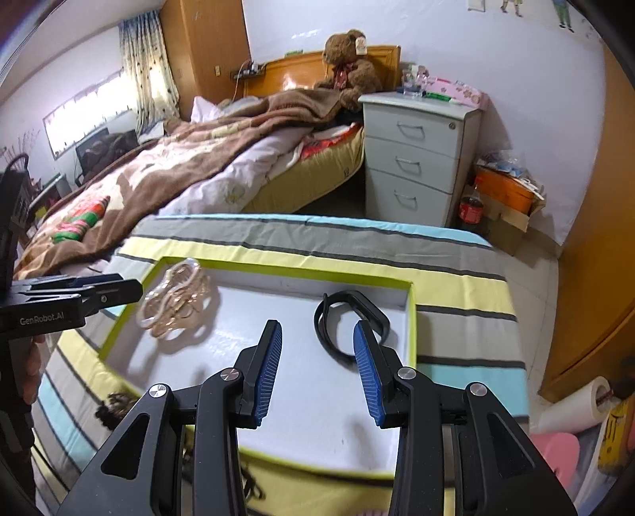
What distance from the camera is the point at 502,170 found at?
0.757 meters

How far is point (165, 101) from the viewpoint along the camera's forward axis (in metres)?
1.737

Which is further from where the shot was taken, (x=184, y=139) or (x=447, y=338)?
(x=184, y=139)

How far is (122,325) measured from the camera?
194 mm

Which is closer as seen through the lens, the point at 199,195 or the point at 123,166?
the point at 199,195

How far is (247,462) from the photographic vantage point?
129 millimetres

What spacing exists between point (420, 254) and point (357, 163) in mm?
773

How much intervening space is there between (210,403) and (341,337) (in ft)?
0.477

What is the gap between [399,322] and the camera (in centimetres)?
19.8

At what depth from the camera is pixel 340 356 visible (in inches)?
6.76

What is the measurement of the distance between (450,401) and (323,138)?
94.7 cm

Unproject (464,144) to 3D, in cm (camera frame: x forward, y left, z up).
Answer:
(63.3, -49.7, 41.0)

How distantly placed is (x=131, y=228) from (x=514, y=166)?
1.388m

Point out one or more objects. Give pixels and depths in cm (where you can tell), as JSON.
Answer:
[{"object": "grey nightstand", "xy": [417, 159], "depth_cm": 75.6}, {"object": "black band", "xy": [369, 304]}]

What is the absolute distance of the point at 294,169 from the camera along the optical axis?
0.762 meters

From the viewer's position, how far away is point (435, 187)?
77.5 cm

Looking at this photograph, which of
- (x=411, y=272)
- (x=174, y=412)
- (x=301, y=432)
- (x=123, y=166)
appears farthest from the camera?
(x=123, y=166)

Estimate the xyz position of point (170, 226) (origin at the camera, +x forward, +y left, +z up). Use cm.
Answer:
(35.9, 24.7, 6.8)
